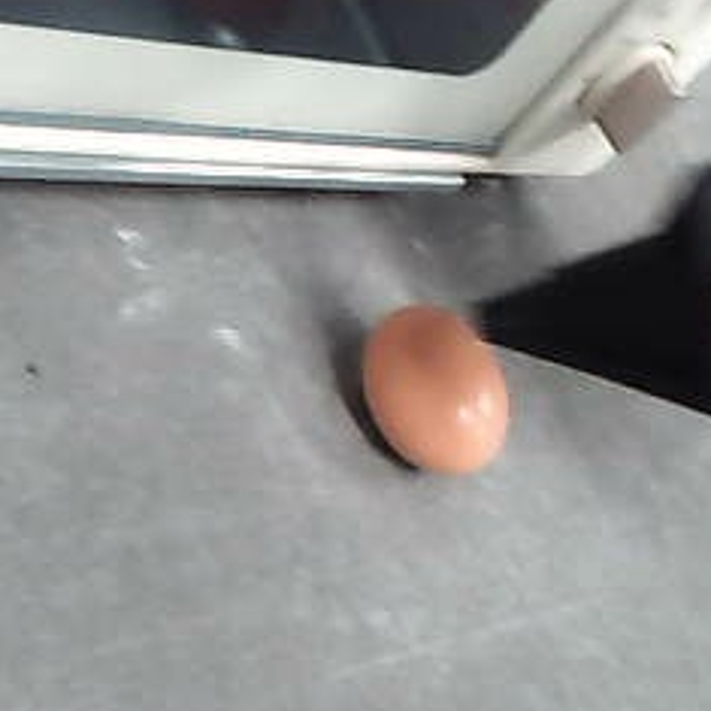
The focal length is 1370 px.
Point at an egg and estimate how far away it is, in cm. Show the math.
Pixel: (437, 385)
Edges: (437, 307), (437, 470)
Span in pixels = 470 − 307 = 163 px
True span ≈ 5.4 cm
Depth = focal length × true span / span in pixels = 1370 × 5.4 / 163 = 45.4 cm
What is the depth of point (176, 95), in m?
0.404
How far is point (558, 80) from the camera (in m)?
0.481
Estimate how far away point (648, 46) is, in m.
0.478
